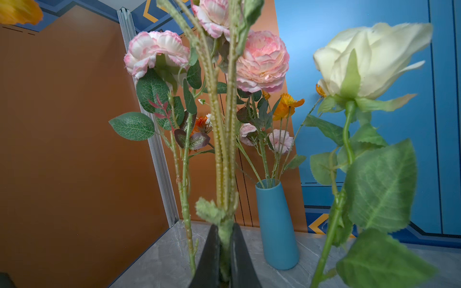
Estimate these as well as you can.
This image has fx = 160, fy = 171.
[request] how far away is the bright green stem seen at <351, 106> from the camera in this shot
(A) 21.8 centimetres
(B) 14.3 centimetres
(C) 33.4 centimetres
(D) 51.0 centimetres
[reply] B
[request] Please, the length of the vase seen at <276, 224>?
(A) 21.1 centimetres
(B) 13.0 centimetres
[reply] A
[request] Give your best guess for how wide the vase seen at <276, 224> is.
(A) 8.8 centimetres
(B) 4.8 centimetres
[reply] A
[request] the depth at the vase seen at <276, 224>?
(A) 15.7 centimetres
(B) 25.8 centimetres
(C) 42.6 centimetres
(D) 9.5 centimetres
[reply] C
